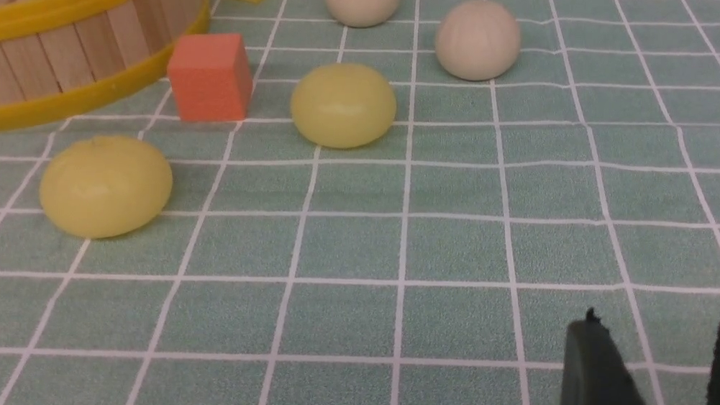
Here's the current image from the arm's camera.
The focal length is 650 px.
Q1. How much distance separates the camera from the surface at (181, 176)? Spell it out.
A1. Thirty-four centimetres.

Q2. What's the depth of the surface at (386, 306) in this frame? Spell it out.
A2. Twenty-seven centimetres.

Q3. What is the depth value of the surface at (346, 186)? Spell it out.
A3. Thirty-three centimetres.

